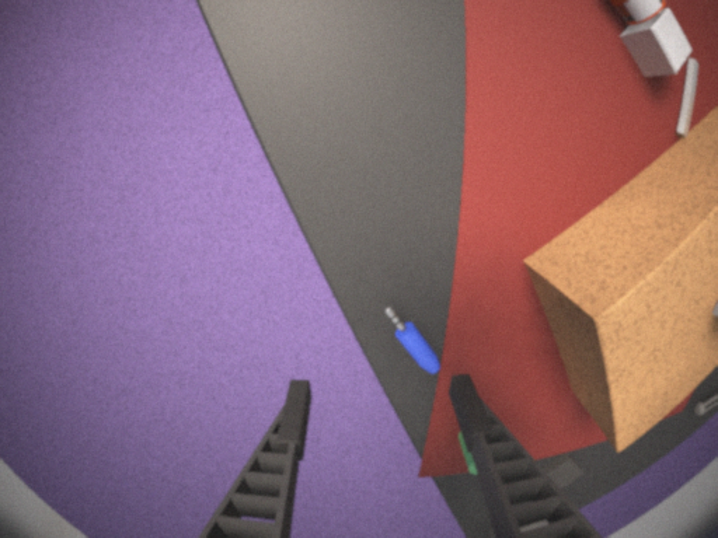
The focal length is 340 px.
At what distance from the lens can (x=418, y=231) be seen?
13.8 centimetres

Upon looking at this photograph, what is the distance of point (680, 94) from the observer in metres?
0.110

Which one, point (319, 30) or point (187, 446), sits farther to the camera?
point (187, 446)

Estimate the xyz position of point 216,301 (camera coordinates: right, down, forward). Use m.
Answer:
(-0.452, 0.105, 1.006)

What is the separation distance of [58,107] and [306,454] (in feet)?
5.442

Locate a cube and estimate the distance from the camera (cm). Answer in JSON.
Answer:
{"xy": [656, 46], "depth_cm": 8.5}

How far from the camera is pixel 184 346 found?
1068mm

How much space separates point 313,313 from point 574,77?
970 mm

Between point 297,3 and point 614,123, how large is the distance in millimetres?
152

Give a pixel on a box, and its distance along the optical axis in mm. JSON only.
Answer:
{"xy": [640, 290], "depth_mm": 87}

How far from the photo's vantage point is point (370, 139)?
4.90 inches

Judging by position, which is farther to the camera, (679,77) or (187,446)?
(187,446)

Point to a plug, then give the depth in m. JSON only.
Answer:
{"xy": [414, 342], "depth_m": 0.147}

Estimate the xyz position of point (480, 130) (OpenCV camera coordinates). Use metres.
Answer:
(0.049, -0.056, 0.123)

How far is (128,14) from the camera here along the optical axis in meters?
0.654

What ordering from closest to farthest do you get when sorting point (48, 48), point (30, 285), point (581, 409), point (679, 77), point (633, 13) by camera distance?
point (633, 13) → point (679, 77) → point (581, 409) → point (48, 48) → point (30, 285)

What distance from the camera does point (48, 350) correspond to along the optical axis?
1.088 meters

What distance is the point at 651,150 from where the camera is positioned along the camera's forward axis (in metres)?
0.123

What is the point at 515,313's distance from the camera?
15.3cm

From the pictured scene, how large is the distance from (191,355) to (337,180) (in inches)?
46.10
